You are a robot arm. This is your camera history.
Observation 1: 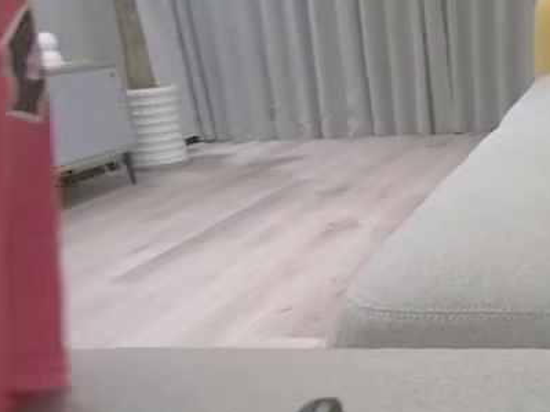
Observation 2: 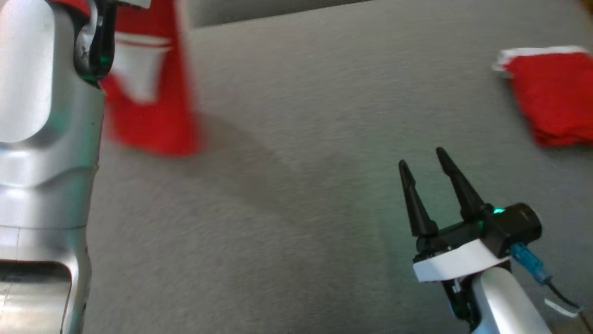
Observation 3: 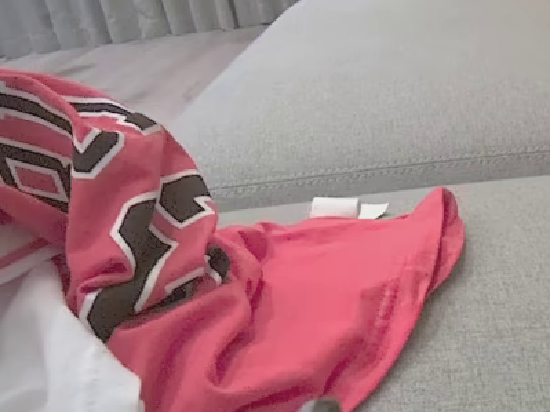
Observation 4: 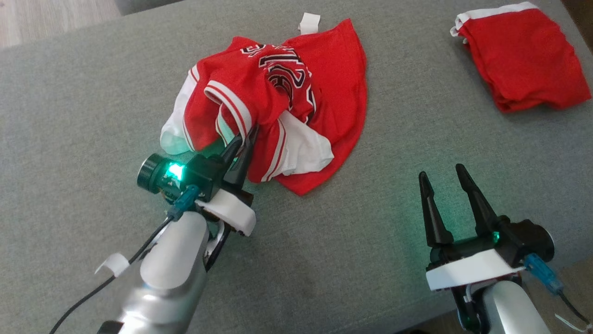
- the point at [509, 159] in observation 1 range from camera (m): 1.03
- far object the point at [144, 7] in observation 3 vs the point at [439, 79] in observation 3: point at [144, 7] in observation 3
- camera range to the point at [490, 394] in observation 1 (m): 0.34
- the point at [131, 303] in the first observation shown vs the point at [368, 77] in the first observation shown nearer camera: point at [131, 303] in the first observation shown
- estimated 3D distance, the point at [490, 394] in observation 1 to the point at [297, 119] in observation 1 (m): 3.76
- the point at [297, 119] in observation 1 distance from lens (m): 4.05
